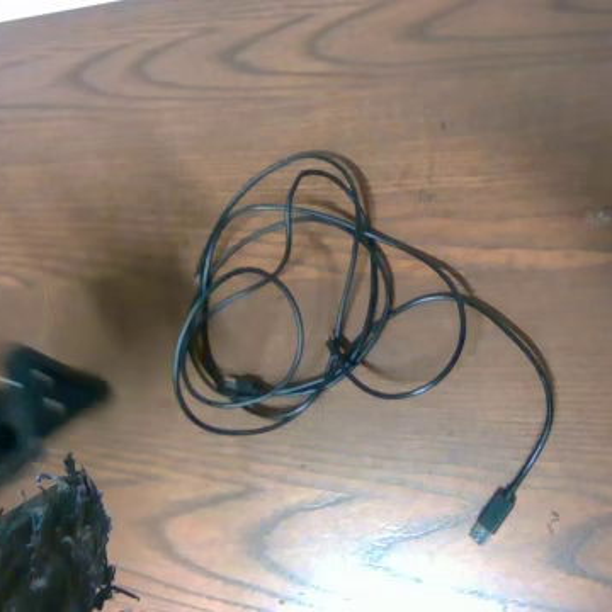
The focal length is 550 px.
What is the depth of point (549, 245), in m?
0.444
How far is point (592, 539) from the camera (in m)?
0.385
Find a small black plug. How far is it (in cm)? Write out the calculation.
Position in the image: (498, 507)
Edges: (475, 538), (511, 491)
Span in pixels = √((511 − 475)² + (538 − 491)²) = 59 px
True span ≈ 4.4 cm
Distance = focal length × true span / span in pixels = 550 × 4.4 / 59 = 41.0 cm
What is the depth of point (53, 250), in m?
0.570
